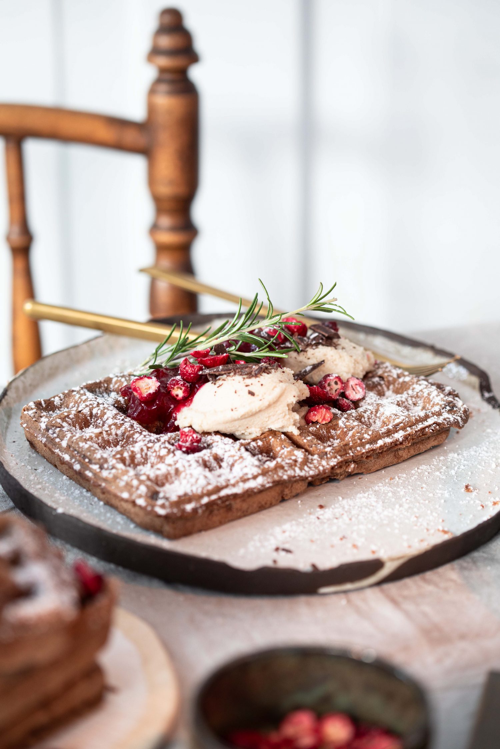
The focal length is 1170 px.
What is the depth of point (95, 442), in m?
0.53
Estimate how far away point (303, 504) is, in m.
0.51
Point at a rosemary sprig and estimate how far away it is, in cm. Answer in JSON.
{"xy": [242, 331], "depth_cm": 56.0}
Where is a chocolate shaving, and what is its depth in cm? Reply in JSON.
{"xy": [238, 369], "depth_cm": 54.1}
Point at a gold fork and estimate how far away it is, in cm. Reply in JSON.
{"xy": [235, 299], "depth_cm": 66.7}
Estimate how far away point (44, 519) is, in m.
0.49
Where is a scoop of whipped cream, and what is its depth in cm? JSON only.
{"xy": [246, 403], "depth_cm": 53.0}
